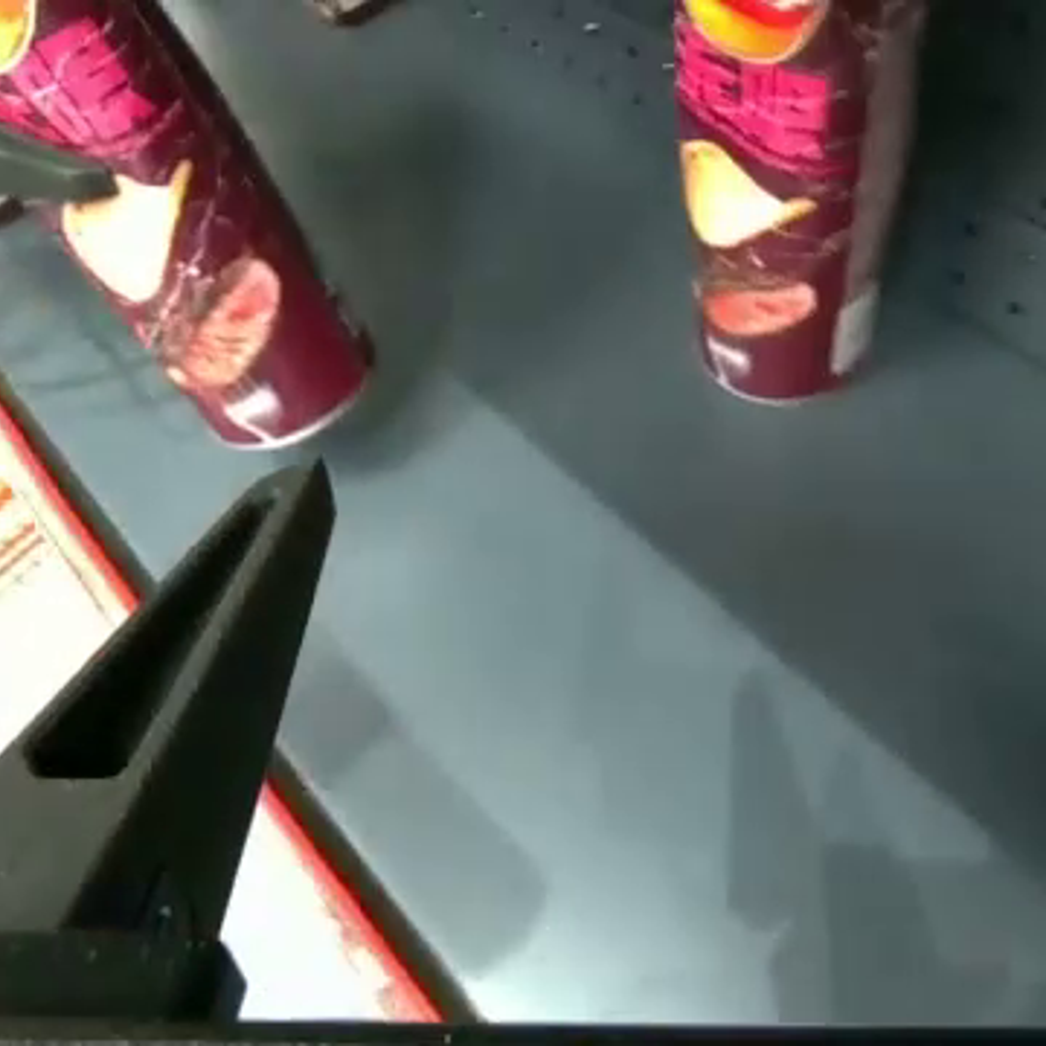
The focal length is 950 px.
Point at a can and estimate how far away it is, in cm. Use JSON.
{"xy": [79, 71], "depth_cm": 23.1}
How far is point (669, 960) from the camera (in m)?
0.277
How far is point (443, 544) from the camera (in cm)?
36.5
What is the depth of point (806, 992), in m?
0.268
